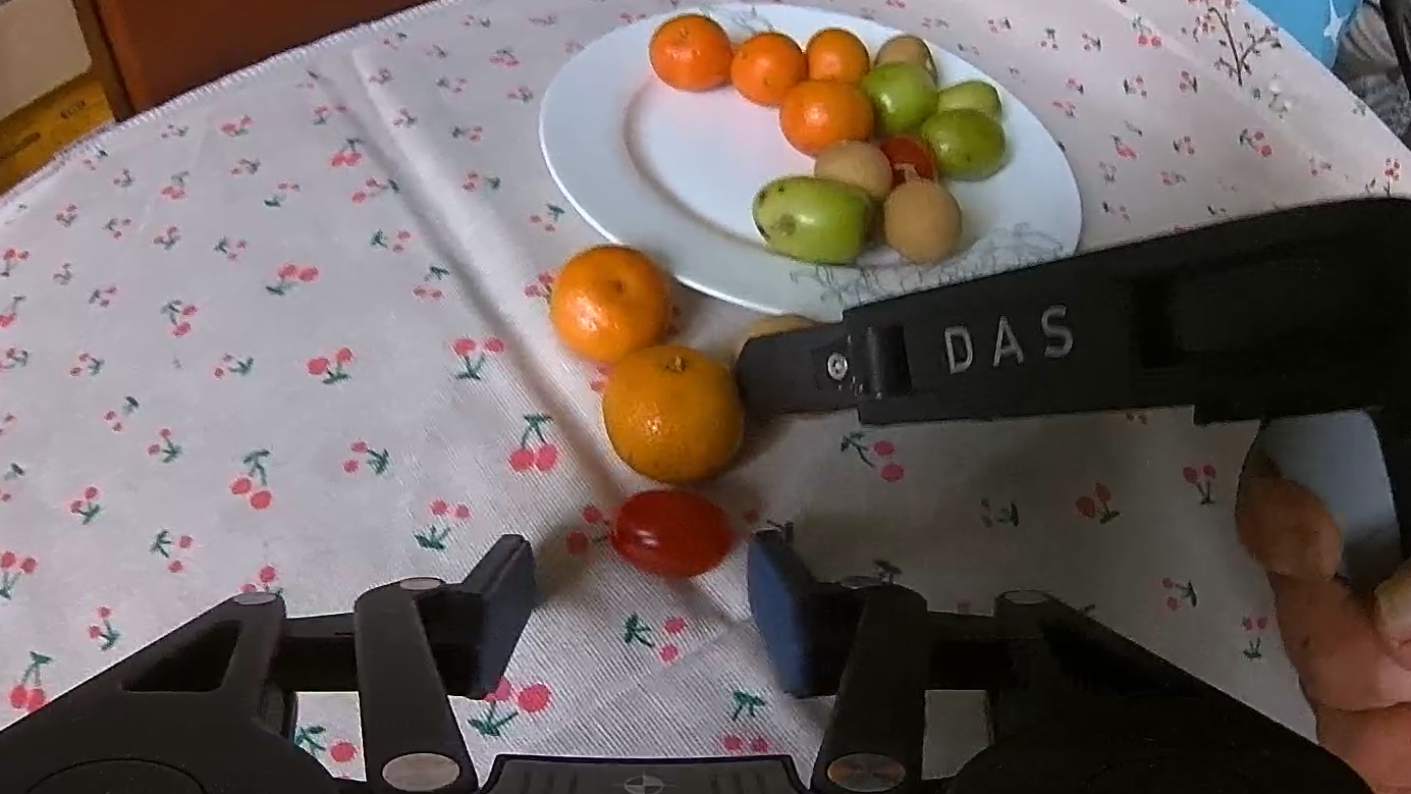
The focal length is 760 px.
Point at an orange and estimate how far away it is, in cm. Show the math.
Pixel: (670, 405)
Opposite edges: (656, 346), (690, 482)
Span in pixels = √((690 - 656)² + (482 - 346)²) = 140 px
True span ≈ 3.3 cm
Depth = focal length · true span / span in pixels = 760 · 3.3 / 140 = 17.9 cm
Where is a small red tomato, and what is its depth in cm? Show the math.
Pixel: (675, 534)
Opposite edges: (613, 533), (734, 533)
Span in pixels = 734 - 613 = 121 px
True span ≈ 2.7 cm
Depth = focal length · true span / span in pixels = 760 · 2.7 / 121 = 17.0 cm
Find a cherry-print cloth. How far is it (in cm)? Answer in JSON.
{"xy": [251, 340], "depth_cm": 21.0}
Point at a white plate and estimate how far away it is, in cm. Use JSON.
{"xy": [658, 166], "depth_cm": 25.8}
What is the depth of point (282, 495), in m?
0.178
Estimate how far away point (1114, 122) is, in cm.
31.4
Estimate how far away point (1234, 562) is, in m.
0.165
